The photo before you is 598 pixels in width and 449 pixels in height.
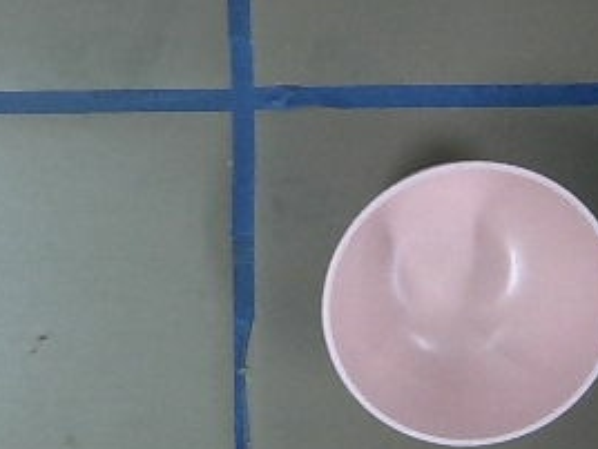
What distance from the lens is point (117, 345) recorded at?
478 mm

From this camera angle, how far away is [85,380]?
0.48 metres

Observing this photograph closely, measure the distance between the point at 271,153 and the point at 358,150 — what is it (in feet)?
0.13

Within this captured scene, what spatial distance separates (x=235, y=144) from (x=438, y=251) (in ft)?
0.34

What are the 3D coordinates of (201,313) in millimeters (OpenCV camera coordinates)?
(-44, 41, 475)

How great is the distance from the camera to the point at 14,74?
44.7 centimetres

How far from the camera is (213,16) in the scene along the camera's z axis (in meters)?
0.44

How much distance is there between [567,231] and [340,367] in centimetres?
11.0

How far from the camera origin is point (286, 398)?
48.5 centimetres

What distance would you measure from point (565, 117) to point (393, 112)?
0.07 m

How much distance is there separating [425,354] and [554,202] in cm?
9.3

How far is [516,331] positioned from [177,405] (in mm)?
159

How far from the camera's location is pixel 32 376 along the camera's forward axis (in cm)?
48.2

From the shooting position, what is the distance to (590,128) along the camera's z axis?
0.45 metres

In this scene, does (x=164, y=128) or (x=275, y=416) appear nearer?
(x=164, y=128)

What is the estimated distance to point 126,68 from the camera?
1.463ft

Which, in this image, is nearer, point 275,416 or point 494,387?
point 494,387

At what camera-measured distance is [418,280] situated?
0.47m

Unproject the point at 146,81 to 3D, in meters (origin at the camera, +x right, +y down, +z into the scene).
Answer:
(-0.066, -0.062, 0.447)

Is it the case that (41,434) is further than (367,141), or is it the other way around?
(41,434)

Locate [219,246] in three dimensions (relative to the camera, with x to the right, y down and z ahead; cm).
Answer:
(-3.6, 1.0, 46.7)
